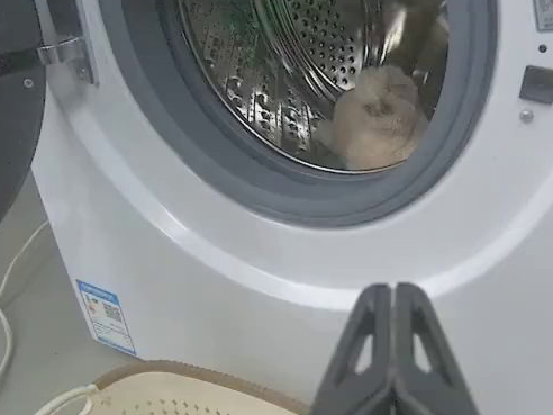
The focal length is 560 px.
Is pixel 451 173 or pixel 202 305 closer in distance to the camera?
pixel 451 173

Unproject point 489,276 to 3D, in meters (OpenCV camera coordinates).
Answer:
(0.165, 0.052, 0.406)

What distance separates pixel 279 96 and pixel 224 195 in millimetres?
326

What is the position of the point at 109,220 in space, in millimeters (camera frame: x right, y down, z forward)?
(-179, 17, 643)

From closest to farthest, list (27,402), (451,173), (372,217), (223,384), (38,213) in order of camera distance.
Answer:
(451,173), (372,217), (223,384), (27,402), (38,213)

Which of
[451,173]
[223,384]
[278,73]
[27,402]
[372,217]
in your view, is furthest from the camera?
[278,73]

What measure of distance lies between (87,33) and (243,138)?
0.166 metres

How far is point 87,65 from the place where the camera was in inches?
22.23

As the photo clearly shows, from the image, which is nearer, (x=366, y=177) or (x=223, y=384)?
(x=366, y=177)

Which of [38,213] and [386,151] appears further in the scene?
[38,213]

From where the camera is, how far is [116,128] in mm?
592

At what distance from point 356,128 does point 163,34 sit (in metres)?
0.216

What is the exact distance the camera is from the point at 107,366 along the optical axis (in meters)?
0.807

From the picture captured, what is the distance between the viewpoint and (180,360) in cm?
71.2

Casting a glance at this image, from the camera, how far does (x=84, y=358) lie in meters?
0.824

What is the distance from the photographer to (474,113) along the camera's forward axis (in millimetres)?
378

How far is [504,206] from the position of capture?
0.394 meters

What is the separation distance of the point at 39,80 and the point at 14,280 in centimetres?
56.2

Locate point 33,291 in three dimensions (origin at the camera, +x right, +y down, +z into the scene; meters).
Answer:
(-0.392, 0.140, 0.967)

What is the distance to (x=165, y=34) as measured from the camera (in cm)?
55.8

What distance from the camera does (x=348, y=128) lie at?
27.37 inches

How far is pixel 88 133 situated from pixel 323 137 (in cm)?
29.8

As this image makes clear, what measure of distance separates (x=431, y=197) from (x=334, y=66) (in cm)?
47.2
